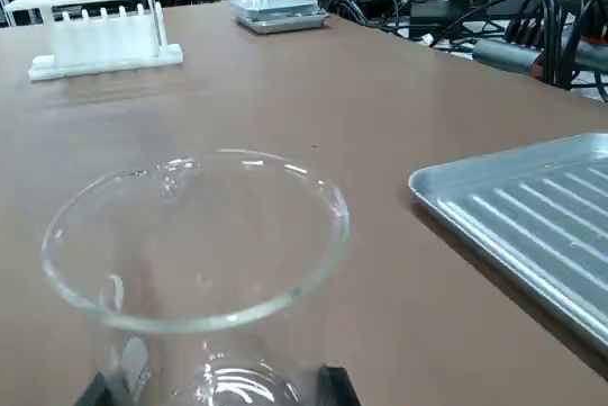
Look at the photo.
- Along the line the hand is pointing, how far ahead of the fingertips does the ribbed metal tray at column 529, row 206 lie?
a. 13.0 centimetres
b. 101.9 centimetres
c. 51.3 centimetres
d. 25.8 centimetres
- a
- The ribbed metal tray, left or right of the fingertips, and how much?
a. left: 18.8 centimetres
b. right: 18.8 centimetres
- b
- wrist cam: the ribbed metal tray above or below the jaws' center line, how far
a. up: 5.2 centimetres
b. down: 5.2 centimetres
- a
